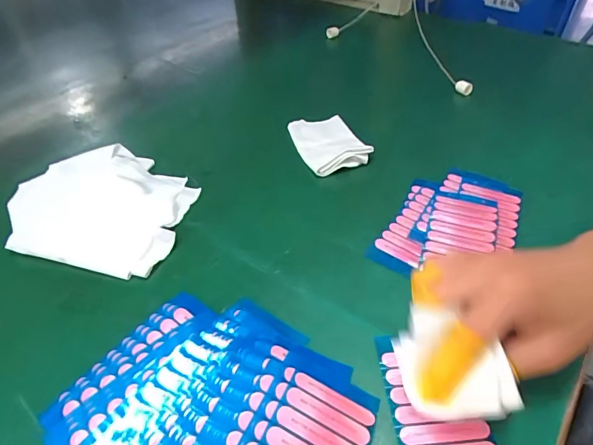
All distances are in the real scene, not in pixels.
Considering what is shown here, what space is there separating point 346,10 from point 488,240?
57.7cm

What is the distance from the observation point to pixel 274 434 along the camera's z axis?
230 millimetres

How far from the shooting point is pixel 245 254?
349mm

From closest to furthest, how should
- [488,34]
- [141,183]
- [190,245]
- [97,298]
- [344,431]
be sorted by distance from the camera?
1. [344,431]
2. [97,298]
3. [190,245]
4. [141,183]
5. [488,34]

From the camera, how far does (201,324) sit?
0.292 metres

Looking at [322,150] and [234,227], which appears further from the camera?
[322,150]

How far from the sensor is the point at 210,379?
10.01 inches

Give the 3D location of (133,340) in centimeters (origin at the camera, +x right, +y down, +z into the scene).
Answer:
(-11.1, 8.0, 28.8)

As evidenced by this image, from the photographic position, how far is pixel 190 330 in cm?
28.6

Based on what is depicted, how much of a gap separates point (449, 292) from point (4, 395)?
0.933 feet

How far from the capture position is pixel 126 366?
26.9 cm

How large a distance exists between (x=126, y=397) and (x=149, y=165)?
0.810ft

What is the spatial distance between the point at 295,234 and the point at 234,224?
0.186ft

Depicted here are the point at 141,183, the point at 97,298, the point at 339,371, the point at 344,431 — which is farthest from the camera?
the point at 141,183

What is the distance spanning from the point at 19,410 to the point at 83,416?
0.171ft

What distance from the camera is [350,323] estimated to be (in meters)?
0.298

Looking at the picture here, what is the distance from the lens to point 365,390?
0.264m

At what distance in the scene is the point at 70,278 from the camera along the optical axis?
1.094 ft

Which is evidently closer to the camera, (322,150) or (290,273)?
(290,273)

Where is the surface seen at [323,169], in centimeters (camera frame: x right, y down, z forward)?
(2.7, -5.2, 41.4)

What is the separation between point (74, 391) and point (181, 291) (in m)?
0.094

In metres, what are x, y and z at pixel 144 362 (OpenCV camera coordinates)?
(-0.098, 0.090, 0.271)
